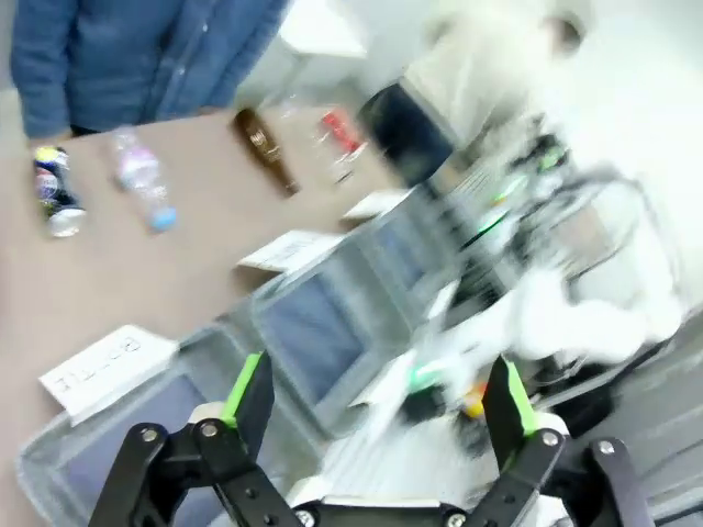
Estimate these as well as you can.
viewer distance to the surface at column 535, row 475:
7.8 cm
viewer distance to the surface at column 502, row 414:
11.4 cm
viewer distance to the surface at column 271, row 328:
55.1 cm
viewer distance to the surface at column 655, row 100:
179.2 cm
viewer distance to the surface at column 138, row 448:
8.1 cm
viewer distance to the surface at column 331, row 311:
67.5 cm
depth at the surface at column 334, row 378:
61.5 cm
